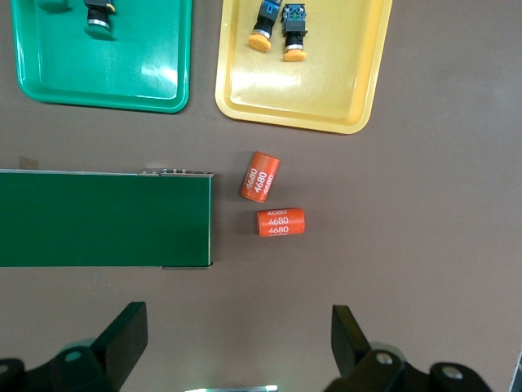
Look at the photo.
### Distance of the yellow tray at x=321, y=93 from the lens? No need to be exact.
About 55 centimeters.

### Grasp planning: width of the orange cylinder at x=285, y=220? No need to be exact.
About 5 centimeters.

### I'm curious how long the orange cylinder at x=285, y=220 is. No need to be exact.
About 8 centimeters.

